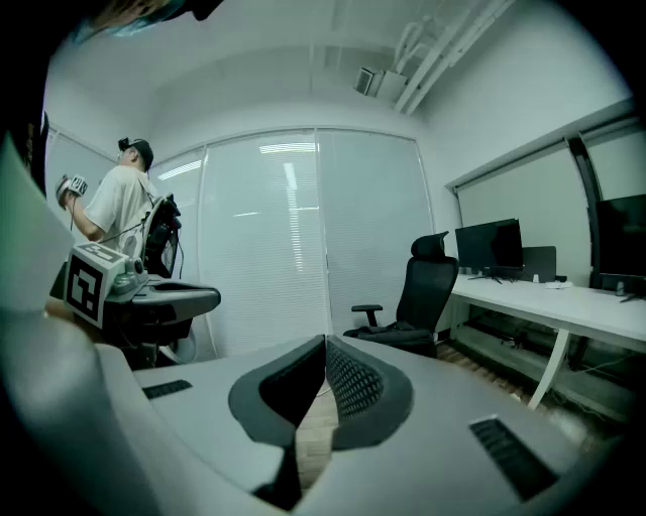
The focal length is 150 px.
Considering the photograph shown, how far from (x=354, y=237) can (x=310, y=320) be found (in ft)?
2.940

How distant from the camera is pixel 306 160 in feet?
4.528

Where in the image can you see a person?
(119, 207)

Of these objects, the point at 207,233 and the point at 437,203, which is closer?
the point at 207,233

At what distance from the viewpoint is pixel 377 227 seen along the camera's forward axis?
1.439 metres

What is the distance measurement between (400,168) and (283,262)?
161.1cm

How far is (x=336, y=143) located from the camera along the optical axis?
1.407 m

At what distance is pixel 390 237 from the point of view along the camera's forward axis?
145.1 centimetres

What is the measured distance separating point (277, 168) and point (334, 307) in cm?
147.1

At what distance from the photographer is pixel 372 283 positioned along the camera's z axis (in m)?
1.434

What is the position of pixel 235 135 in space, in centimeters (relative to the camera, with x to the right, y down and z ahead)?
(-98.2, -136.5, 127.4)

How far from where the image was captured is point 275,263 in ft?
4.446

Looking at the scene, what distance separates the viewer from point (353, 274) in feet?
4.651

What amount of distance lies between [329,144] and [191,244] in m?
1.777

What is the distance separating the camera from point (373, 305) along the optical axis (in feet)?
3.940

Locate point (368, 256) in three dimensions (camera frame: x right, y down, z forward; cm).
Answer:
(42.2, -2.3, 143.1)
